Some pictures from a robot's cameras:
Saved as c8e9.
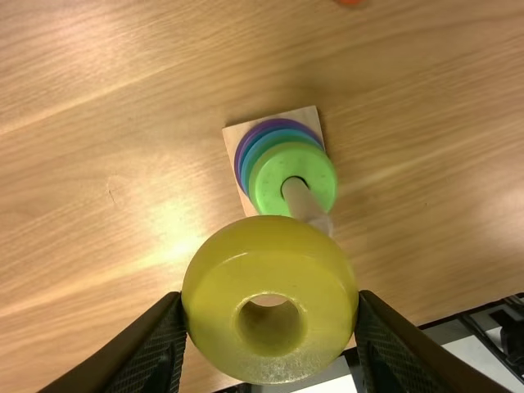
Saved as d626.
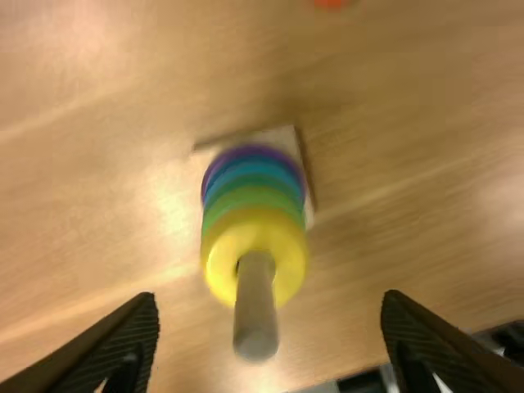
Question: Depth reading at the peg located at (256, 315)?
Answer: About 9.9 centimeters.

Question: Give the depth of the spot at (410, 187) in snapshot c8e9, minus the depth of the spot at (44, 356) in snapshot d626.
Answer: 25.9 centimeters.

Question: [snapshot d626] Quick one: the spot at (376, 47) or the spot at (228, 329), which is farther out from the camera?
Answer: The spot at (228, 329).

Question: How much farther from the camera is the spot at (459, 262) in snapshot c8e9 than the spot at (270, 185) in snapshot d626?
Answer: 17.6 centimeters.

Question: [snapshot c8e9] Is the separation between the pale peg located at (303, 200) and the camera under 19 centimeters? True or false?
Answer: True.

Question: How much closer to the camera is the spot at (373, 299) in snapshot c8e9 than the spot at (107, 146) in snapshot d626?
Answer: 18.0 centimeters.

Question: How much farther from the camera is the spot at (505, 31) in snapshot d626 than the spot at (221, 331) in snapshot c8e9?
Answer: 16.2 centimeters.

